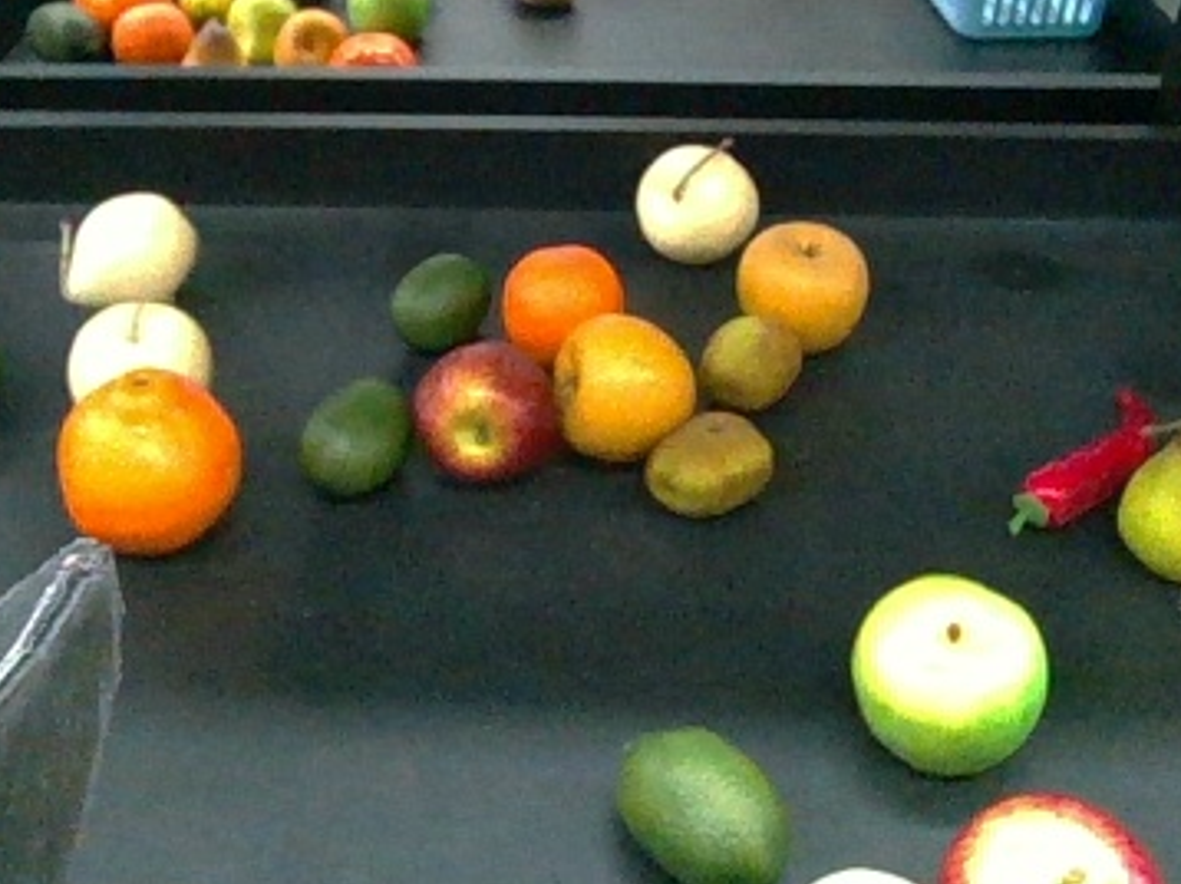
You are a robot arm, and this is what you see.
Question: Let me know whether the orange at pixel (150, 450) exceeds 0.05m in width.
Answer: yep

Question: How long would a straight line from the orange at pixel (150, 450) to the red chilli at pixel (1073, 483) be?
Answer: They're about 0.493m apart.

